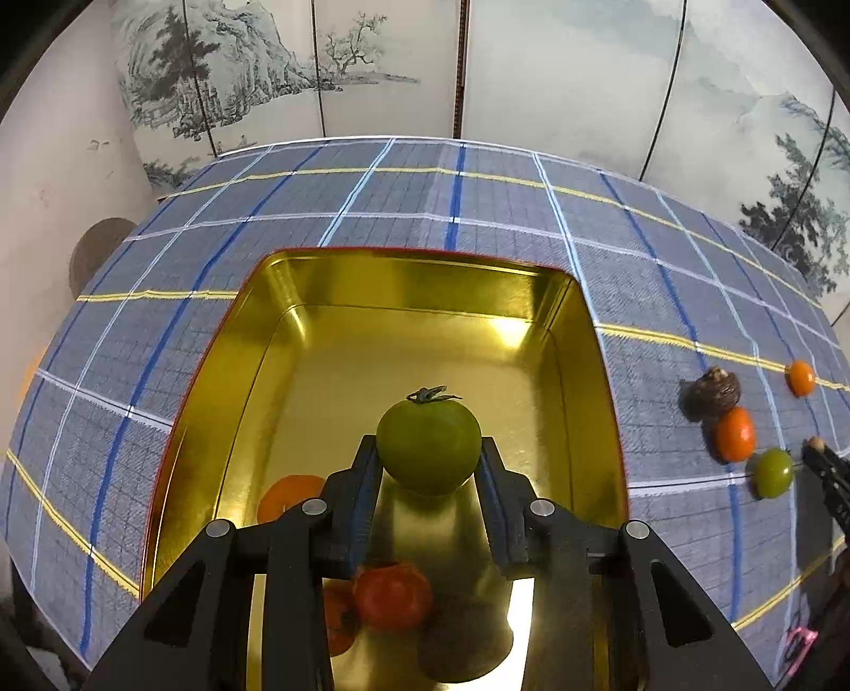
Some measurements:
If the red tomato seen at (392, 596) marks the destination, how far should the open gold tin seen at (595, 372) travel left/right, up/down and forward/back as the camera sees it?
left by 8.7 cm, then down by 7.9 cm, then back by 3.6 cm
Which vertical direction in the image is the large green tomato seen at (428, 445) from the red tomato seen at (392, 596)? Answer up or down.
up
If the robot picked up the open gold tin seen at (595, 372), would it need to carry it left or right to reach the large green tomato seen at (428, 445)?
left
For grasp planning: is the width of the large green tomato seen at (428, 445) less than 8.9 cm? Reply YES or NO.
YES
